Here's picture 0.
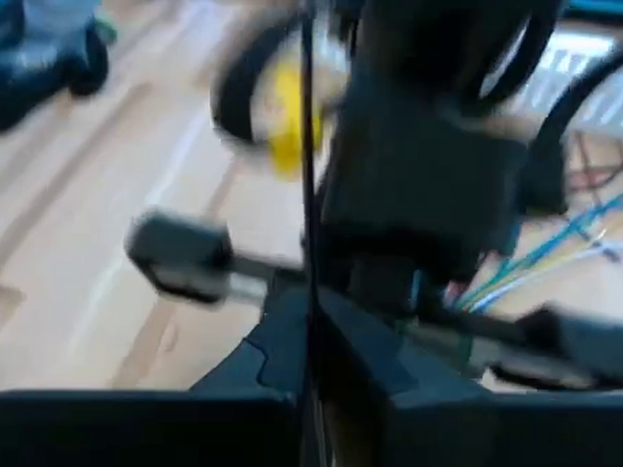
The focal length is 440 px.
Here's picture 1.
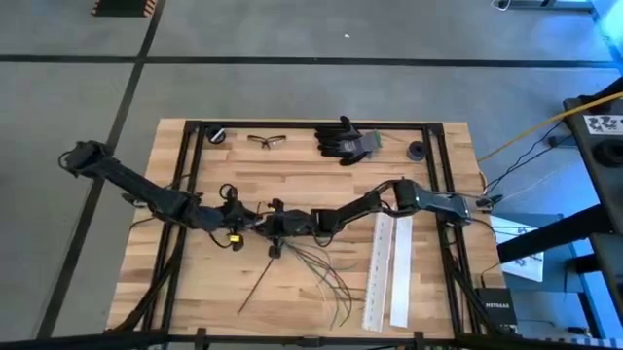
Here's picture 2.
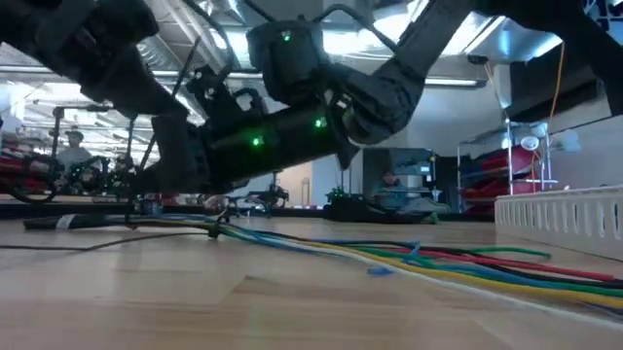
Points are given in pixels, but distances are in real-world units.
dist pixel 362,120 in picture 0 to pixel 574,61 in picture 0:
39.9 centimetres
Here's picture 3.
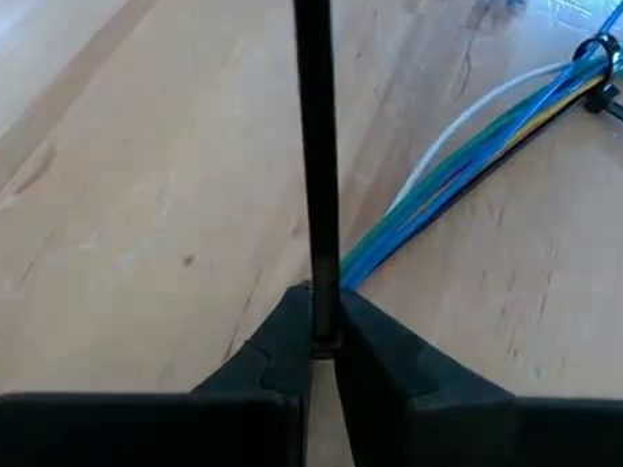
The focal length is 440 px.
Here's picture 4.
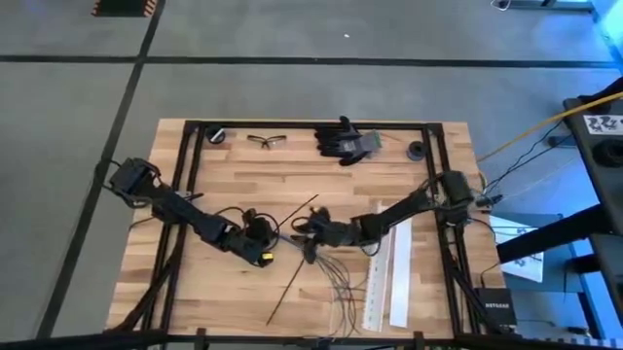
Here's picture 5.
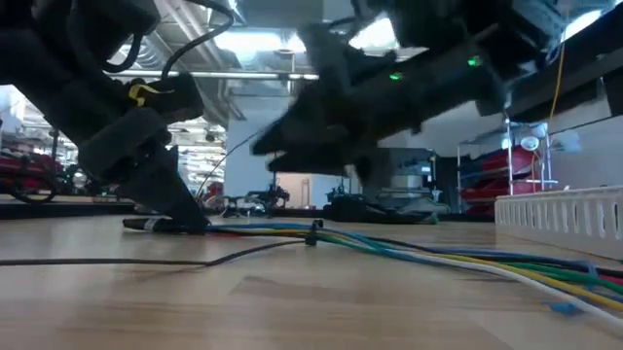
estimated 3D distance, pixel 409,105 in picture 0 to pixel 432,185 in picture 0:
2.3 centimetres
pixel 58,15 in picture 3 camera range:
16.2 centimetres
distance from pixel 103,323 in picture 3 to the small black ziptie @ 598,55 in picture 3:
18.1 centimetres
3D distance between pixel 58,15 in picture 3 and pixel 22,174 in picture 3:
7.2 centimetres
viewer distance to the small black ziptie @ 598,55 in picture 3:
15.8 centimetres
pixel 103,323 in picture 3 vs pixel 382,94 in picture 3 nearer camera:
Pixel 103,323 in picture 3
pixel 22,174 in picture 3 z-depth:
13.4 centimetres
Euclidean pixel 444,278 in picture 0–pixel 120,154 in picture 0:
28.5 centimetres
